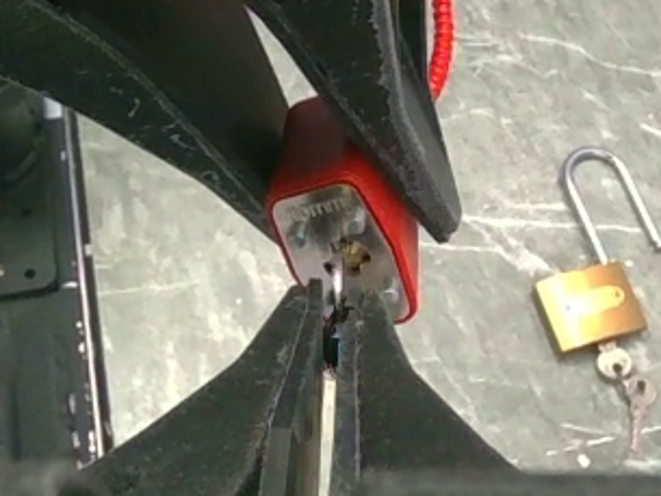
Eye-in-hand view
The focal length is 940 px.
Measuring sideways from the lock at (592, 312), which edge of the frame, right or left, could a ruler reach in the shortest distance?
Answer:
Right.
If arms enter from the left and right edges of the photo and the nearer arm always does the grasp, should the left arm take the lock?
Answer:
No.
